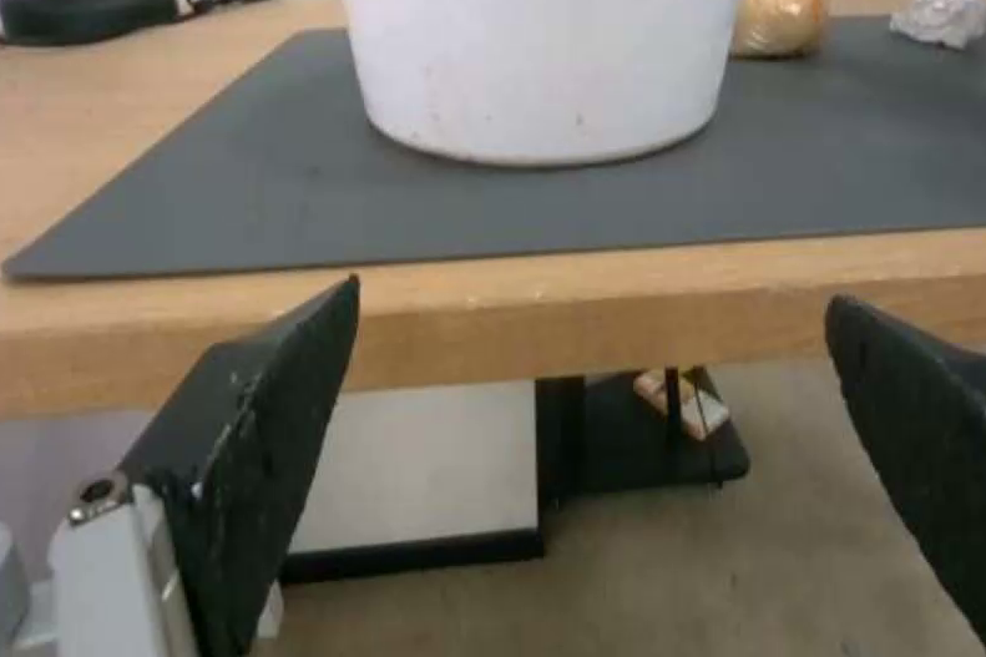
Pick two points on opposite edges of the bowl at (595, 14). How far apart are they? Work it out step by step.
True span ~ 18.0 cm
Edge pixels: (345, 14), (734, 14)
Span in pixels = 734 - 345 = 389 px
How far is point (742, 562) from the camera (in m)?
1.124
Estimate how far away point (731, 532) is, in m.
1.172
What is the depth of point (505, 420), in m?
1.018
